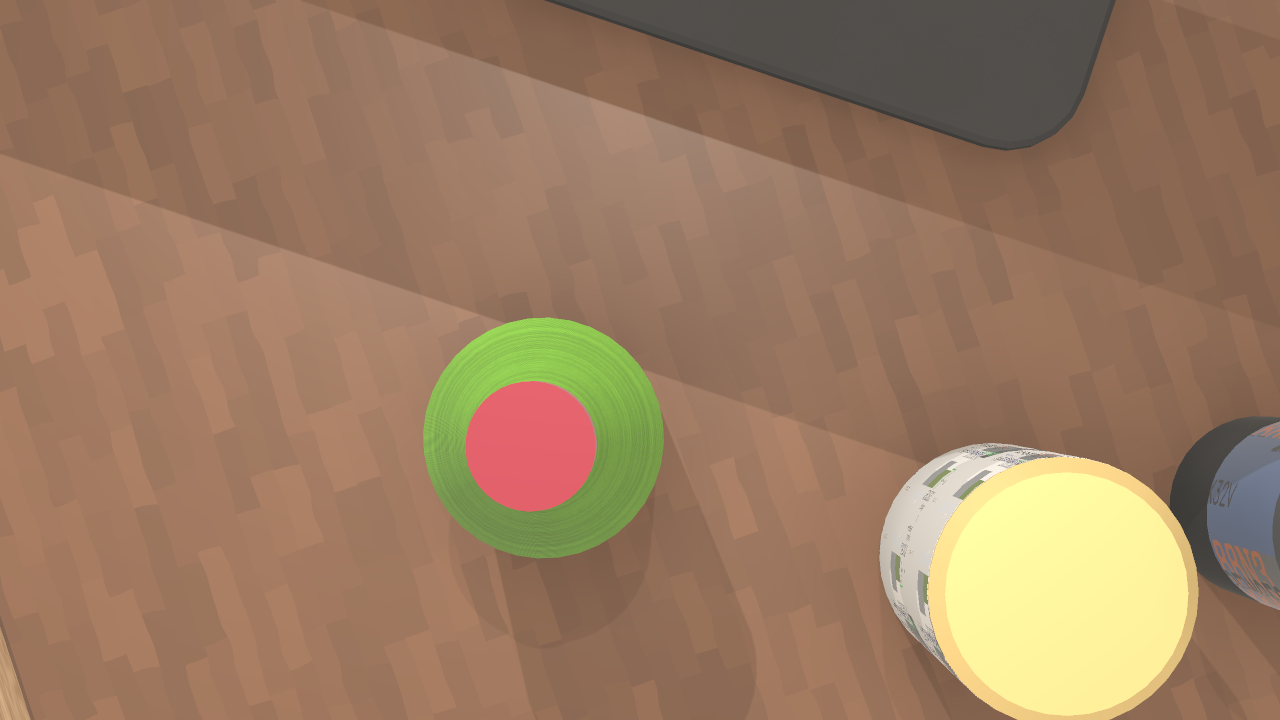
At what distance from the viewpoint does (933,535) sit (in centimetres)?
50.9

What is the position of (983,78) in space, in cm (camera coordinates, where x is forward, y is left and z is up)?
(59.7, -11.2, 9.2)

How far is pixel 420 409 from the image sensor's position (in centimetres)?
60.6

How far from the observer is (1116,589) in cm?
49.5

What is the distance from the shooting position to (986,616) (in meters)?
0.495

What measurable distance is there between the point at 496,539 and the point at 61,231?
225mm

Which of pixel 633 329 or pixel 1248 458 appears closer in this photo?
pixel 1248 458

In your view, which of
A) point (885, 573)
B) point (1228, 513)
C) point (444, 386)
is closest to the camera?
point (444, 386)

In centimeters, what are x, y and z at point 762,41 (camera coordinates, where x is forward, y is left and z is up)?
(59.7, -4.0, 10.4)

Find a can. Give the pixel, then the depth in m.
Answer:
(1041, 580), 0.495 m

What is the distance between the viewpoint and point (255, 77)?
60.7 centimetres

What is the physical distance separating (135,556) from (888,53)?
29.9 cm

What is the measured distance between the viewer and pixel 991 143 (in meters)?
0.598

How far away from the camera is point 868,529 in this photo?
23.84 inches

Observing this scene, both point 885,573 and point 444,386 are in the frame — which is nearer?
point 444,386

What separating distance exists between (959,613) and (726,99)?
20.0 cm

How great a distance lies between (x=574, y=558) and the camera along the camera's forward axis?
1.986 feet

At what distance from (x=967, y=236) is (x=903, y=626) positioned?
0.131 meters
